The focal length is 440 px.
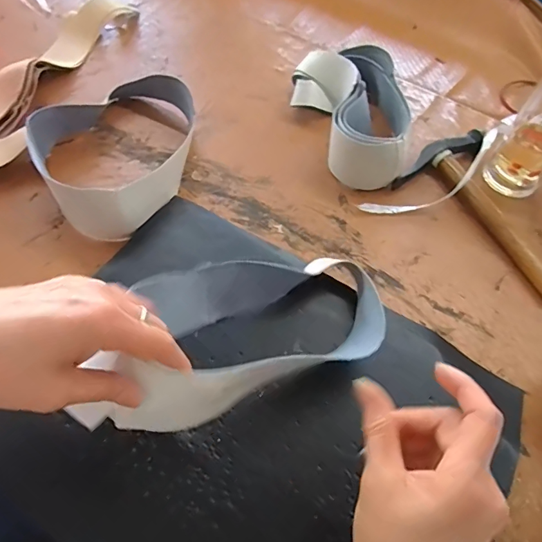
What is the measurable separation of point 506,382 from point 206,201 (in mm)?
373

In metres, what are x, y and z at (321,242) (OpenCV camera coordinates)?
(0.058, -0.032, 0.498)

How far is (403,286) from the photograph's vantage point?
1.561 ft

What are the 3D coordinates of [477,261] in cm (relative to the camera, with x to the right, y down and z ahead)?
(23.6, -1.1, 49.7)

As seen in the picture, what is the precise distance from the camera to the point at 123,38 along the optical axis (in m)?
0.679

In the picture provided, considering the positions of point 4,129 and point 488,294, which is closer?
point 488,294

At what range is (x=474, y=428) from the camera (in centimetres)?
24.1

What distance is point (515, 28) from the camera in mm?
723

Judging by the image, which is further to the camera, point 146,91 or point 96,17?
point 96,17

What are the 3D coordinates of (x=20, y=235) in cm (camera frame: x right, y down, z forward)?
(-27.5, -3.9, 47.8)

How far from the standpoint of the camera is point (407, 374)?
40.7cm

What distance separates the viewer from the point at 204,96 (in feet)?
1.985

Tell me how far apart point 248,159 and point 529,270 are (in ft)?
1.153

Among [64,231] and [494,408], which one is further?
[64,231]

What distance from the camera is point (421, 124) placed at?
61.2 centimetres

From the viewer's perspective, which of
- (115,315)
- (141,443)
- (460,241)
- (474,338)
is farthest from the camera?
(460,241)

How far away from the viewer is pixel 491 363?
43.6 cm

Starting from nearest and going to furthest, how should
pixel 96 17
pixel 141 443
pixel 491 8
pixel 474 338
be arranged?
1. pixel 141 443
2. pixel 474 338
3. pixel 96 17
4. pixel 491 8

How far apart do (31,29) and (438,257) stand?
2.238 ft

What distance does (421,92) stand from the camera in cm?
64.4

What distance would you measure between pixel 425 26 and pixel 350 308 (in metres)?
0.605

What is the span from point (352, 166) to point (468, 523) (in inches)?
15.57

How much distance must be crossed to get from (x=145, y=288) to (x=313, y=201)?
0.782 feet
